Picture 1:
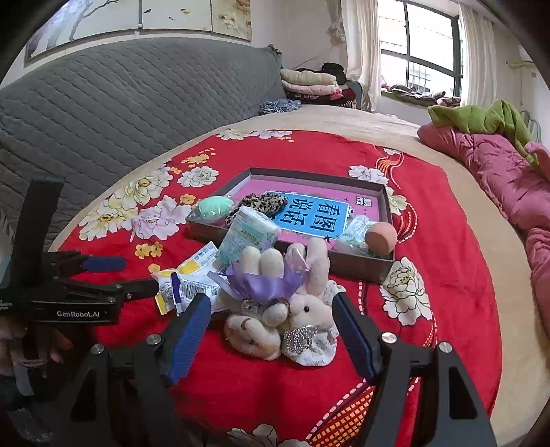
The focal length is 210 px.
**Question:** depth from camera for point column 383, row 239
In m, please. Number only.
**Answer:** 0.215

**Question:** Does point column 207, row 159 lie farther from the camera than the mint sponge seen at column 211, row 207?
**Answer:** yes

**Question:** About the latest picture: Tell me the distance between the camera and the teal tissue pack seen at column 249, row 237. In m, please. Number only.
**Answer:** 0.238

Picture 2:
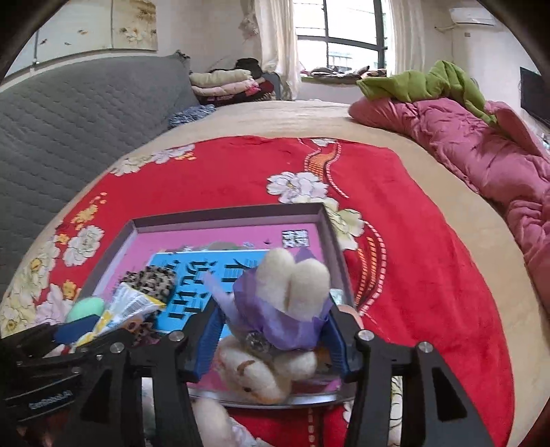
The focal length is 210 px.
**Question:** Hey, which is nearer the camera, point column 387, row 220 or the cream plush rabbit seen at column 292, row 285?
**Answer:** cream plush rabbit seen at column 292, row 285

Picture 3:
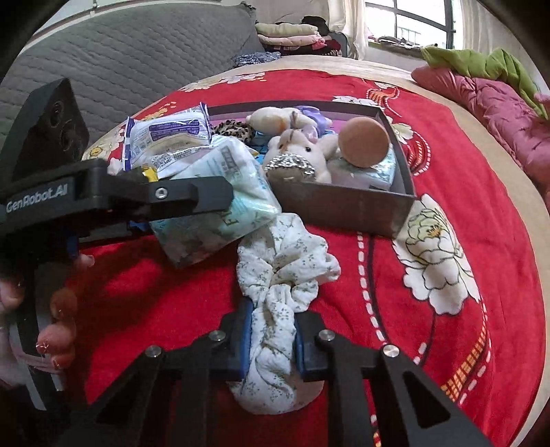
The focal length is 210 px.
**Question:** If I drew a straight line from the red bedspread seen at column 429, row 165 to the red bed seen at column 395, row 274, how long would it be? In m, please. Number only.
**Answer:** 0.175

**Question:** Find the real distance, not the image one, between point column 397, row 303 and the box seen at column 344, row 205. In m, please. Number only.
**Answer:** 0.072

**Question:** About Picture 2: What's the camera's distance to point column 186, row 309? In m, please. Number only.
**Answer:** 0.195

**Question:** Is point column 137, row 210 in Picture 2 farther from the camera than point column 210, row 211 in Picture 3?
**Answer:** yes

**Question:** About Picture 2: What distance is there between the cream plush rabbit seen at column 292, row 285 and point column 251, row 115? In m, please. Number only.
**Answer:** 1.084

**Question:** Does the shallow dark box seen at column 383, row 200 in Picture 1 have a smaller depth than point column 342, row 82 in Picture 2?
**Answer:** yes

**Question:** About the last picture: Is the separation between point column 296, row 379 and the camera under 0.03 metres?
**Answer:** no

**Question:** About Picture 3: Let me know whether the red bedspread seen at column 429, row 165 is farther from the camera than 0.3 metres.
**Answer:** no

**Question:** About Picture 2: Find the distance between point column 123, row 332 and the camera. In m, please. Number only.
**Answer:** 0.121

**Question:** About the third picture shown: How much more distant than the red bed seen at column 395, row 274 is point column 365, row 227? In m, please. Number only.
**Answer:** 0.024

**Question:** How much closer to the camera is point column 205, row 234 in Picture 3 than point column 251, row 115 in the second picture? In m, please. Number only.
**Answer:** 0.822

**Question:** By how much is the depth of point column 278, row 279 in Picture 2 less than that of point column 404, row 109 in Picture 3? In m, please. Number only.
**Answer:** 0.205

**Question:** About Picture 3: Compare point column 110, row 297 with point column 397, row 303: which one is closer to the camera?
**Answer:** point column 397, row 303

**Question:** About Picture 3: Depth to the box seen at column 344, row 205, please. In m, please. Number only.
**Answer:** 0.135

